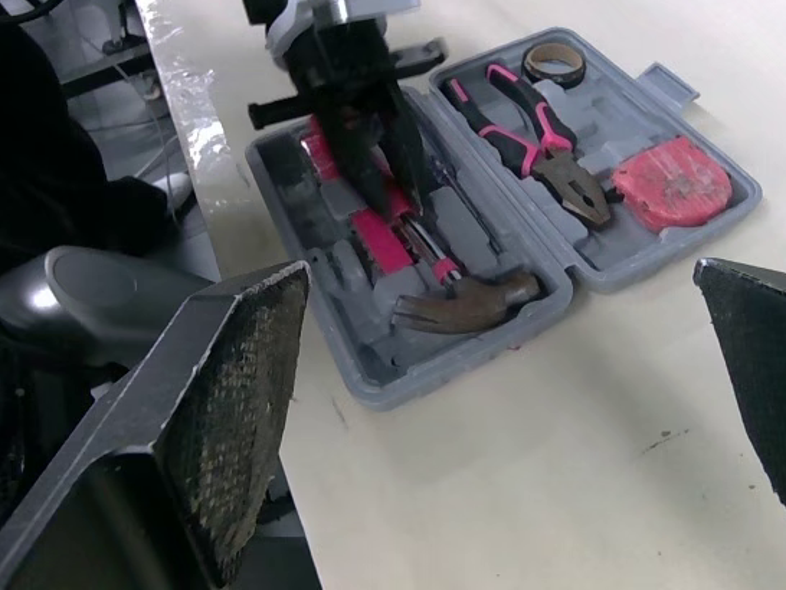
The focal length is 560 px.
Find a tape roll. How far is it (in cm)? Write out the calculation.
Location: (559, 53)
Edges: (523, 66), (585, 66)
Size in the image = 585 - 523 = 62 px
Actual size: about 4.2 cm
Distance from the camera = focal length * actual size / size in the image = 560 * 4.2 / 62 = 37.9 cm
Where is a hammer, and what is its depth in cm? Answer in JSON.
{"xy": [480, 305], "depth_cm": 26.7}
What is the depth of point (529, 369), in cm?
26.7
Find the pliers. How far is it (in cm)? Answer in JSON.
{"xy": [550, 161], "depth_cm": 32.5}
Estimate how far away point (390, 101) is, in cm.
30.1
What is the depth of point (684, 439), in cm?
24.2
